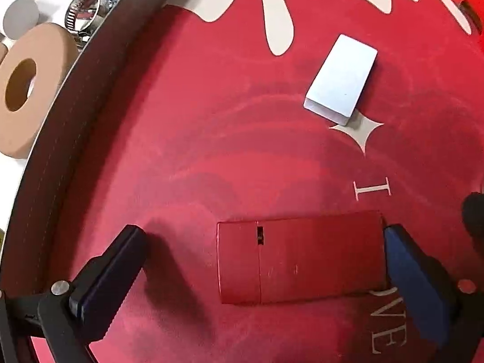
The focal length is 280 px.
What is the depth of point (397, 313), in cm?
9.7
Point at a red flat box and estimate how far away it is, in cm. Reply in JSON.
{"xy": [298, 255], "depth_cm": 9.9}
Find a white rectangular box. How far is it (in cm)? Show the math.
Position in the image: (340, 80)
Opposite edges: (320, 69), (363, 89)
Size in the image = √((363 - 320)² + (89 - 69)²) = 47 px
Actual size ≈ 2.3 cm
Depth = focal length × actual size / size in the image = 280 × 2.3 / 47 = 13.7 cm
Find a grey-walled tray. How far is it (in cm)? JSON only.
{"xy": [112, 76], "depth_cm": 13.7}
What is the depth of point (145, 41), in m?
0.153
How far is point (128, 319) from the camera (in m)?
0.097
